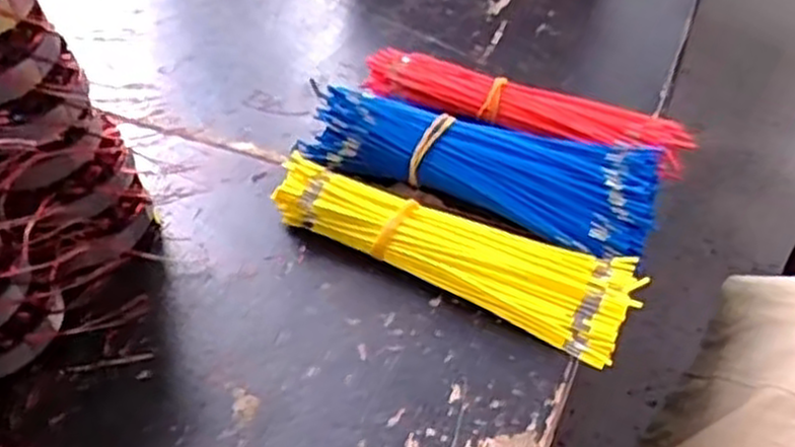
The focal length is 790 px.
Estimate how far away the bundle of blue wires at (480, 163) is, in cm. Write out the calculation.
Edges: (299, 147), (655, 218)
Physical size ≈ 25.4 cm
Size in the image = √((655 − 299)² + (218 − 147)²) = 363 px
Depth = focal length × physical size ÷ size in the image = 790 × 25.4 ÷ 363 = 55.3 cm
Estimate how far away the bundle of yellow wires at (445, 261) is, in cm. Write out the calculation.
Edges: (283, 164), (624, 323)
Physical size ≈ 24.2 cm
Size in the image = √((624 − 283)² + (323 − 164)²) = 376 px
Depth = focal length × physical size ÷ size in the image = 790 × 24.2 ÷ 376 = 50.8 cm
